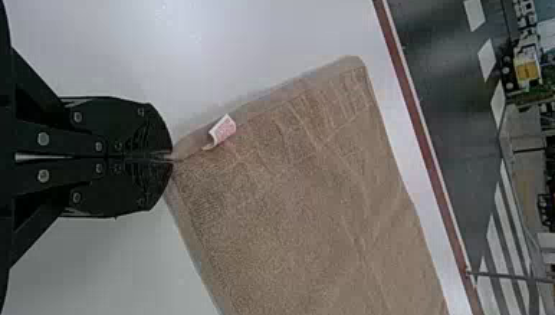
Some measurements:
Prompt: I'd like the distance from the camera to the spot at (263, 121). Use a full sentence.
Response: The estimated depth of the spot at (263, 121) from the camera is 0.31 metres.

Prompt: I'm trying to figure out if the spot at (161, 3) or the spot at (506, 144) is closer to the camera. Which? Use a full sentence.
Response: Comparing the spot at (161, 3) with the spot at (506, 144), the nearer to the camera is the spot at (161, 3).

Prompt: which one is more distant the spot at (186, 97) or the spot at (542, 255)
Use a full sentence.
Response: Of the spot at (186, 97) and the spot at (542, 255), the one farther from the camera is the spot at (542, 255).

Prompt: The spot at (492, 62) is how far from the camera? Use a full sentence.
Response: As far as I can tell, the spot at (492, 62) is 6.71 metres from the camera.

